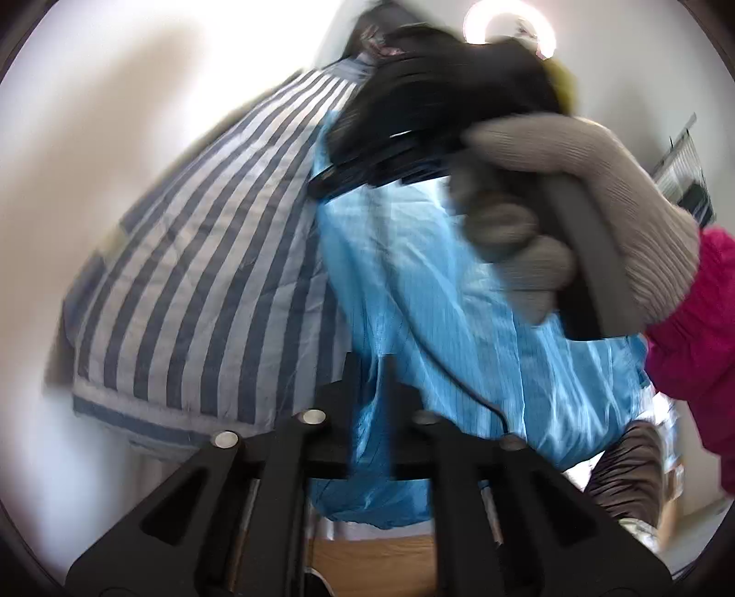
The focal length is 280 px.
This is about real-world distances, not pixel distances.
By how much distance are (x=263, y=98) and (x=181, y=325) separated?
0.455 meters

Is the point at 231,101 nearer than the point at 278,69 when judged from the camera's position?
Yes

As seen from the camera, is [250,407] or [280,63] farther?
[280,63]

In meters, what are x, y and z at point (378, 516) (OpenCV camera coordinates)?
(0.006, 0.126, 0.123)

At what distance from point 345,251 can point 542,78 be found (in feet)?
0.542

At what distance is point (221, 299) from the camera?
0.164m

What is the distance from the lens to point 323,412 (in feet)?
0.277

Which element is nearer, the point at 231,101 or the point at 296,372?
the point at 296,372

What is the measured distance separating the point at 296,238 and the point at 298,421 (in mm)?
165

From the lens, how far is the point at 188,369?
13.2 centimetres

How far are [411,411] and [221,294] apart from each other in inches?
5.47

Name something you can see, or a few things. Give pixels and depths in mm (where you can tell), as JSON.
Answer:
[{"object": "striped slipper", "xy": [634, 469]}, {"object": "pink sleeve", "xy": [698, 322]}, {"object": "thin black cable", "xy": [445, 370]}, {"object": "striped quilt", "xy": [193, 276], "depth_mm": 163}]

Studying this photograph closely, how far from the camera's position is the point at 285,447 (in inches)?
2.61

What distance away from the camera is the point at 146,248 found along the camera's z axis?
0.498 ft

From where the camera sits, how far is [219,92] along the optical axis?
0.799 feet

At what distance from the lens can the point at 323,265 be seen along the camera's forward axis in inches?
8.25

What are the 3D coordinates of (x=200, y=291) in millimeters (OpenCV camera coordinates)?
(-108, -1, 160)

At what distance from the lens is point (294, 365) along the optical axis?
16.2 centimetres
